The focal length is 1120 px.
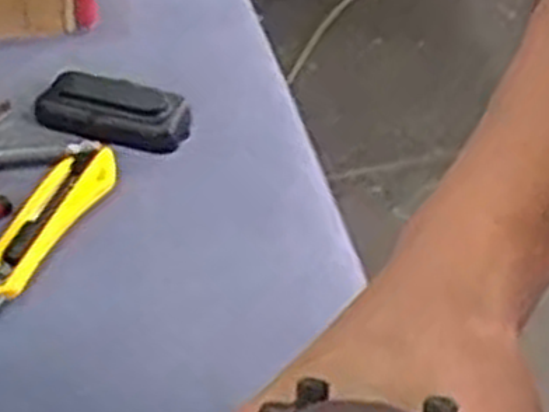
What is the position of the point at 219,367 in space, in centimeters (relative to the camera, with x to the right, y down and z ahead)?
(-3.2, 9.3, 64.8)

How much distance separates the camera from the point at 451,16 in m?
2.261

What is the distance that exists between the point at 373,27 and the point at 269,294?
1546mm

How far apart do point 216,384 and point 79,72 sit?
0.984ft

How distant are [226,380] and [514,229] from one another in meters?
0.344

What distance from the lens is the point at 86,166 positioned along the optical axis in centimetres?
74.5

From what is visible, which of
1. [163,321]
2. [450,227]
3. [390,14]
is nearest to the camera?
[450,227]

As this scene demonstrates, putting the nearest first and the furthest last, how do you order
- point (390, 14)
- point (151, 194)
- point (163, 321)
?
point (163, 321), point (151, 194), point (390, 14)

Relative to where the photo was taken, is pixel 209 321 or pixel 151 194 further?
pixel 151 194

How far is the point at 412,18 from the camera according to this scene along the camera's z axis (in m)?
2.205

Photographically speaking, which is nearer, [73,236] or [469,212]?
[469,212]

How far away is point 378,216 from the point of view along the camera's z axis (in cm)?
190.9

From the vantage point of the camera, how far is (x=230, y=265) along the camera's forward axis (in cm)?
70.6

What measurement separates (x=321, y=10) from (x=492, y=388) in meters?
1.896

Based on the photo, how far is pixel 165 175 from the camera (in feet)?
2.492

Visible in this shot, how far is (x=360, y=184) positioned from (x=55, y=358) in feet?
4.422

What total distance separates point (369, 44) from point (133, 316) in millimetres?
1552

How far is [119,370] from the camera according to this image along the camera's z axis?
0.641 meters

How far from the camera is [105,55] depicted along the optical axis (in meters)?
0.858

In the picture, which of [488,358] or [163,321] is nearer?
[488,358]

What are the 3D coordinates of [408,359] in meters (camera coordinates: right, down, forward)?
(0.035, 0.040, 0.295)

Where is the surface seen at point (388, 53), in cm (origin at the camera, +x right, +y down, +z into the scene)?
(21.9, -29.2, 216.2)

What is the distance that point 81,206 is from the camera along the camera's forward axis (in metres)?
0.723
